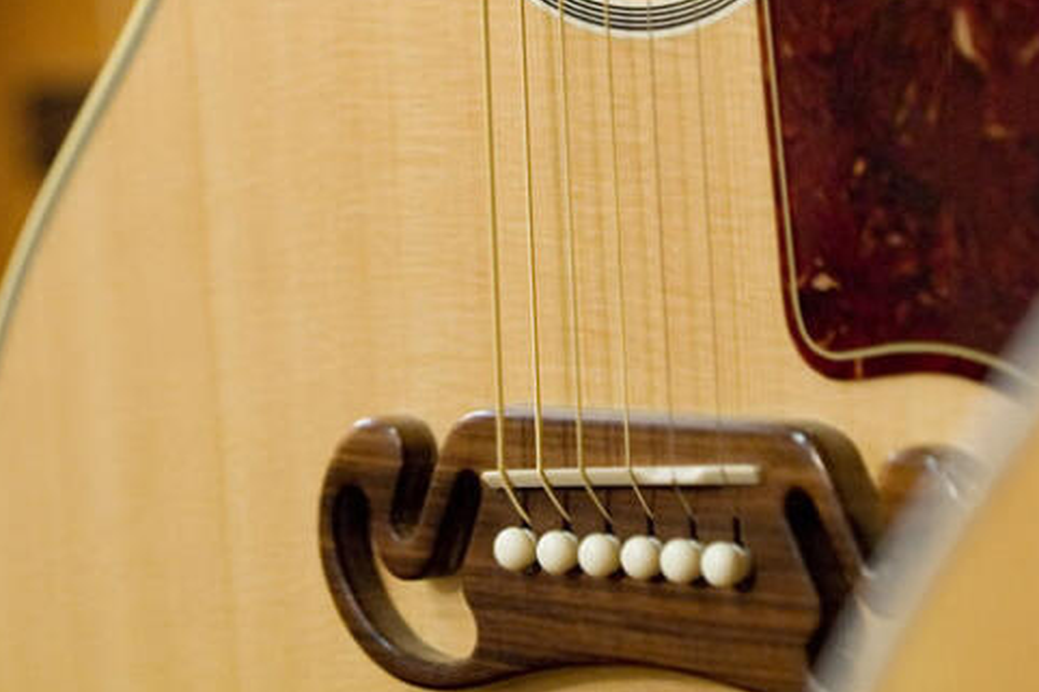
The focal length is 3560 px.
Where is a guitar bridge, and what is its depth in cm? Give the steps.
Location: (615, 544)
Edges: (317, 544), (962, 486)
Span in the image = sqrt((962 - 317)**2 + (544 - 486)**2) = 648 px
Actual span ~ 12.4 cm
Depth = focal length * actual span / span in the image = 3560 * 12.4 / 648 = 68.1 cm
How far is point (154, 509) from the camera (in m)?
0.735
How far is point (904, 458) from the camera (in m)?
0.669
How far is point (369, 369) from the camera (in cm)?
71.2
